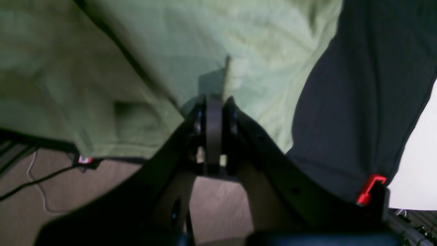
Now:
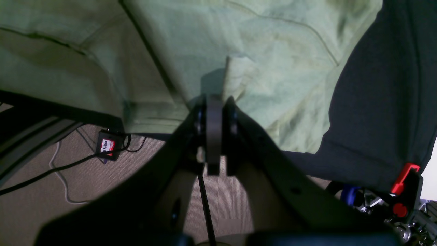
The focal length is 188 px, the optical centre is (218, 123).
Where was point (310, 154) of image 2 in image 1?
hidden
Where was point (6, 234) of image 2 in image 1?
out of view
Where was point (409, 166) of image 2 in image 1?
[374, 177]
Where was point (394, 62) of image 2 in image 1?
[351, 82]
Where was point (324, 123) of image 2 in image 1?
[286, 142]
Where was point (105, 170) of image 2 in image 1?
[85, 179]
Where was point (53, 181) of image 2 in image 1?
[32, 191]
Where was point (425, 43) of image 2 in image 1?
[380, 64]
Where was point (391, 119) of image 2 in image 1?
[351, 134]
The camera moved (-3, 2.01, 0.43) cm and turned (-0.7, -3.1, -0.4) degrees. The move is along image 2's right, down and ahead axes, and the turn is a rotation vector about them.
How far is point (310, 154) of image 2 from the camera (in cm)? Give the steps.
In image 1: hidden, so can't triangulate
Depth ≈ 24.5 cm
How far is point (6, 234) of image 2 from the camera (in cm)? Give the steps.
In image 1: out of view, so can't triangulate
Depth ≈ 100.6 cm
